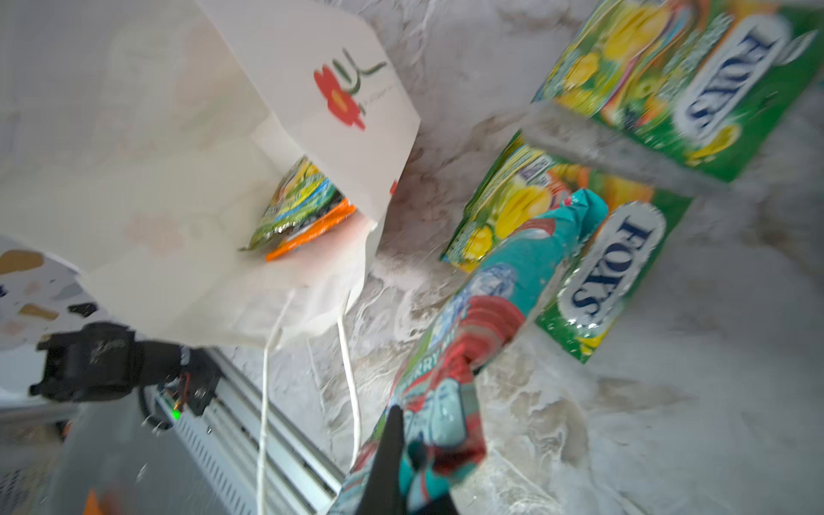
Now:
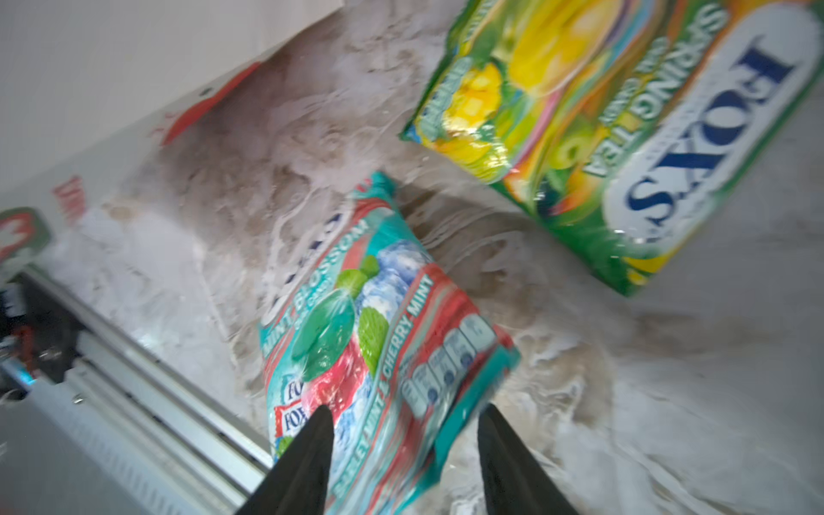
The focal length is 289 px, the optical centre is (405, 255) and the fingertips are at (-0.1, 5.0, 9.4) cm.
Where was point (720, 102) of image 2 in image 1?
[613, 249]
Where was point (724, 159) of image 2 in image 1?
[622, 279]
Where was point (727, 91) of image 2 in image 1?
[615, 243]
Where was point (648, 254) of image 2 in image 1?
[590, 335]
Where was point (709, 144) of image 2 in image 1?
[611, 271]
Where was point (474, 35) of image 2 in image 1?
[477, 211]
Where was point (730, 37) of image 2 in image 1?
[612, 217]
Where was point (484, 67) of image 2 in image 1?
[483, 227]
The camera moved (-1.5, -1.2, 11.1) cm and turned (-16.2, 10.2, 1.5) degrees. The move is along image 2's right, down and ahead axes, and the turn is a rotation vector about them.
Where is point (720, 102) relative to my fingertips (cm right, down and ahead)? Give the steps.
Same point in image 1: (613, 249)
Lens distortion: small
With the camera's turn undone = (613, 249) rotated by (16.2, -10.2, -1.5) degrees = (549, 165)
Shift in x = 549 - 720 = -171 px
Pixels from centre = 549 - 405 = 144 px
Depth = (focal length * move right - pixels from centre * move ahead) / shift = (289 * (-1.5) - 144 * 11.1) / (-171) = (-433.5 - 1598.4) / (-171) = -2031.9 / (-171) = 11.9 cm
Right of the camera ~ 13.0 cm
Down from the camera ~ -5.9 cm
From the fingertips = (right, down, depth) - fingertips = (13.0, -5.9, 11.9) - (-0.1, 5.0, 9.4) = (13.1, -10.9, 2.5) cm
Between the fingers? no
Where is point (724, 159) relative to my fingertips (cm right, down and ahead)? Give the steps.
Same point in image 1: (622, 279)
Lens distortion: small
With the camera's turn undone = (622, 279) rotated by (16.2, -10.2, -1.5) degrees = (553, 193)
Shift in x = 553 - 724 = -171 px
Pixels from centre = 553 - 405 = 148 px
Depth = (focal length * move right - pixels from centre * move ahead) / shift = (289 * (-1.5) - 148 * 11.1) / (-171) = (-433.5 - 1642.8) / (-171) = -2076.3 / (-171) = 12.1 cm
Right of the camera ~ 13.4 cm
Down from the camera ~ -3.8 cm
From the fingertips = (right, down, depth) - fingertips = (13.4, -3.8, 12.1) - (-0.1, 5.0, 9.4) = (13.5, -8.8, 2.7) cm
Between the fingers? no
